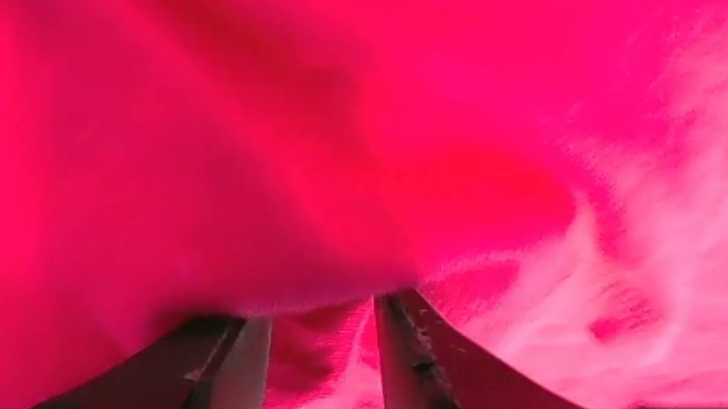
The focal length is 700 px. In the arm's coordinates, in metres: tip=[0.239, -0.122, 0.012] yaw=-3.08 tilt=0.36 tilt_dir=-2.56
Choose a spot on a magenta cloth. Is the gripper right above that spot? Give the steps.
Magenta cloth: pixel (139, 50)
Spot straight below the gripper: (317, 290)
Offset right in the image ≈ -0.028 m
Offset up in the image ≈ 0.059 m
Image right, in the arm's axes = (cos(yaw), sin(yaw)) = (cos(-3.08), sin(-3.08)) = (-0.998, -0.062)
Image up, in the arm's axes = (-sin(yaw), cos(yaw)) = (0.062, -0.998)
Move = offset right × image right + offset up × image up = -0.028 × (-0.998, -0.062) + 0.059 × (0.062, -0.998) = (0.032, -0.057) m
Goal = tip + move = (0.239, -0.122) + (0.032, -0.057) = (0.271, -0.179) m
Distance to move = √(0.032² + (-0.057)²) = 0.065 m
Lined up (within 0.02 m)? 0.065 ≥ 0.02, so no
